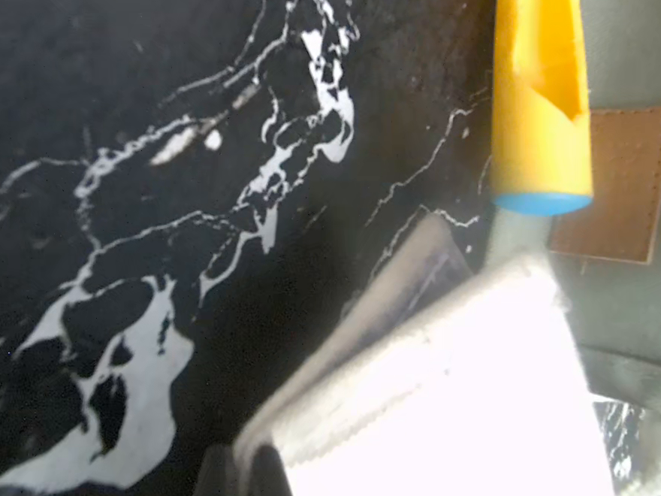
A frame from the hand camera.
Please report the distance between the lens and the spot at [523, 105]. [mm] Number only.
147

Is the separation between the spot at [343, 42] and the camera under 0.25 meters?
yes

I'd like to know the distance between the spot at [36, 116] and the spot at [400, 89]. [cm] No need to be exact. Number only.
10

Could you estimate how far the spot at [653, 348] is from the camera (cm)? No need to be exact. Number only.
17

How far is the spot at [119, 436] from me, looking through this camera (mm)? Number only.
99

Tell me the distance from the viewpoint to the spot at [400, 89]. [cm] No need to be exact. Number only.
14

